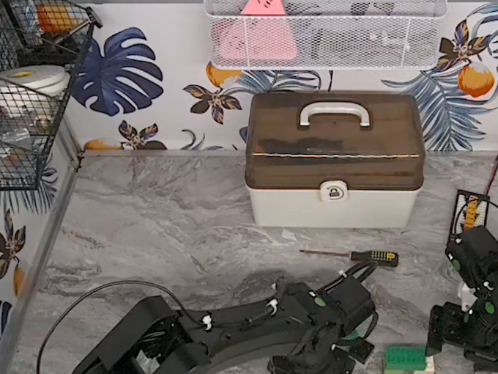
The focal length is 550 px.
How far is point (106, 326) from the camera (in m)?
0.968
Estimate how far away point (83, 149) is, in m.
1.264
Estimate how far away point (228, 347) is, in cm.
53.5
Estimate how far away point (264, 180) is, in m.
0.987
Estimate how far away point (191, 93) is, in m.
1.158
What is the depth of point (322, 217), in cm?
108.8
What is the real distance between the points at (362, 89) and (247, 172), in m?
0.318
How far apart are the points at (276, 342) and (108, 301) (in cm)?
51.5
